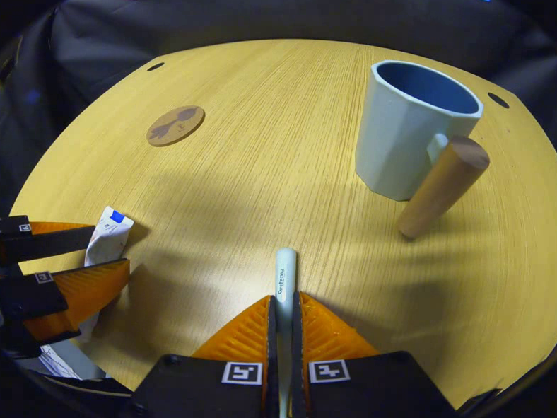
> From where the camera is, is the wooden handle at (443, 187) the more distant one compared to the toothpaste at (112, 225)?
no
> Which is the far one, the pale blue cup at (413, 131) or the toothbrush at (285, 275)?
the toothbrush
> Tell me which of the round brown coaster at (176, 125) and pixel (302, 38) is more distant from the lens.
pixel (302, 38)
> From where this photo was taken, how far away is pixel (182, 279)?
roughly 16.3 cm
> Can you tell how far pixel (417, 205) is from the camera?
roughly 11.2 cm
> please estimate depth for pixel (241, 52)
roughly 39.1 cm
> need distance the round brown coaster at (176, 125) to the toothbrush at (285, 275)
roughly 25.3 cm
